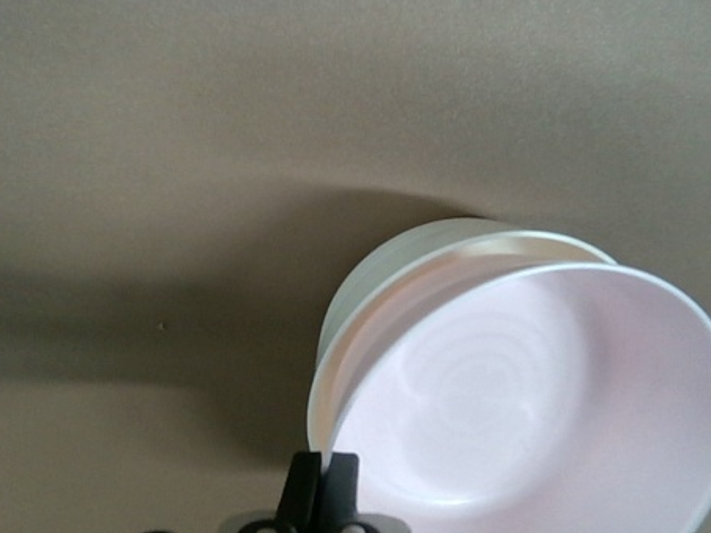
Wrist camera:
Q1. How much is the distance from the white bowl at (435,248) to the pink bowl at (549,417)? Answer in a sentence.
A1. Going straight from the white bowl at (435,248) to the pink bowl at (549,417) covers 6.8 cm.

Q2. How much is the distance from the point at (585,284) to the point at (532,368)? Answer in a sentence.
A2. Going straight from the point at (585,284) to the point at (532,368) covers 3.1 cm.

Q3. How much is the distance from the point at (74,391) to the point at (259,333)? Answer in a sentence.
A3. Going straight from the point at (74,391) to the point at (259,333) covers 6.5 cm.

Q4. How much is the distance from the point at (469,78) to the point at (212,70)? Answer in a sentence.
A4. Going straight from the point at (469,78) to the point at (212,70) covers 8.0 cm.

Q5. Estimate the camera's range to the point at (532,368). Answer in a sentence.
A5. The point at (532,368) is at a depth of 18.5 cm.

